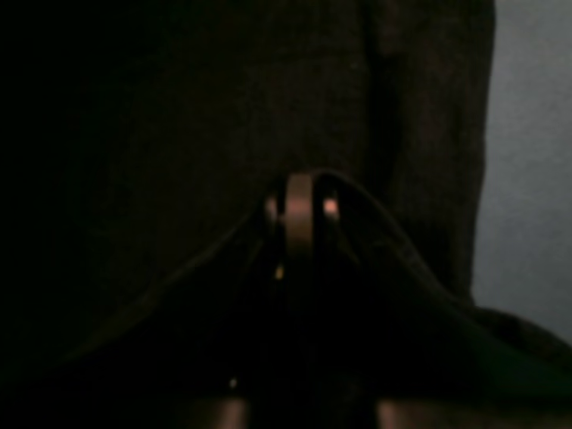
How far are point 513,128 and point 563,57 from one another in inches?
2.01

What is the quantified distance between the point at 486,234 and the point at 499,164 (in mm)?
38

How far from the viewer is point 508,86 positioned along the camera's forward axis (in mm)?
169

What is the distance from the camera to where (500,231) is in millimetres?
150

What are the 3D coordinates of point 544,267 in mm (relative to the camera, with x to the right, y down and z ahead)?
(119, 25, 141)

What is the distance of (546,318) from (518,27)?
6.33 inches

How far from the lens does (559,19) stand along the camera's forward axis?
0.171 m

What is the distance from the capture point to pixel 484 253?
148mm

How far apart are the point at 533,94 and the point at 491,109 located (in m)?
0.023

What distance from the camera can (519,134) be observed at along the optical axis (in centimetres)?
16.1

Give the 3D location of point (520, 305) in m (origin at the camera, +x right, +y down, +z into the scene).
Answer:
(0.106, 0.041, 0.139)

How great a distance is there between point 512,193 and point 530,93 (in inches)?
2.33

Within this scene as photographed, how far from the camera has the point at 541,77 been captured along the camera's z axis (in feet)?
0.544

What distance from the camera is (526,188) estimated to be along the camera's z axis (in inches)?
6.02

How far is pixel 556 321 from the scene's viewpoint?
0.134 m

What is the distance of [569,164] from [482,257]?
66mm

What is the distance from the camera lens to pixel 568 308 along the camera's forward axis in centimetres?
13.5

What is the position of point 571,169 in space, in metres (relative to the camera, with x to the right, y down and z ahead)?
(0.141, -0.022, 0.150)
